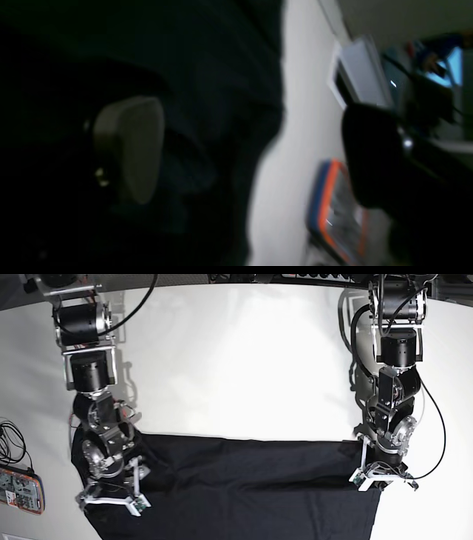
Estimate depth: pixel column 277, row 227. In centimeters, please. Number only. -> 27.0
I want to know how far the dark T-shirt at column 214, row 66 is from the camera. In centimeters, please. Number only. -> 21.4
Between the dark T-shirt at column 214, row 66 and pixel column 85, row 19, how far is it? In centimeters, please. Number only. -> 9.8
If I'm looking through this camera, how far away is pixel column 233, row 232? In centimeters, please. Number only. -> 21.5
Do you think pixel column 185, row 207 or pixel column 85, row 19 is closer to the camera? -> pixel column 85, row 19
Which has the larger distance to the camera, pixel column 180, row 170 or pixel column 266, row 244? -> pixel column 266, row 244
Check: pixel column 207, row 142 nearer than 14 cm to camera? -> No
